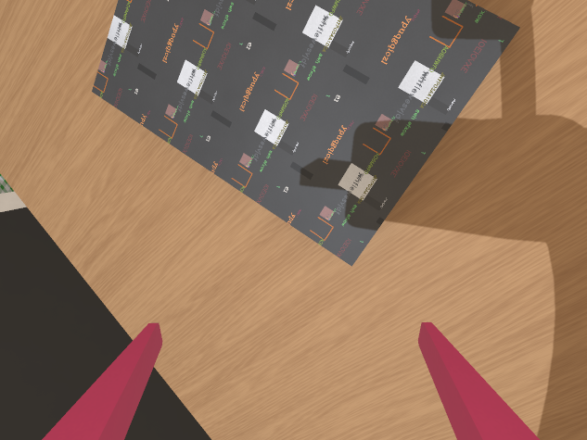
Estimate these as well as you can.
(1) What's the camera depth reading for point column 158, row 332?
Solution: 0.113 m
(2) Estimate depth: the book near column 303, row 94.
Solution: 0.219 m
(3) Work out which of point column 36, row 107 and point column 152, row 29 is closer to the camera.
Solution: Point column 152, row 29
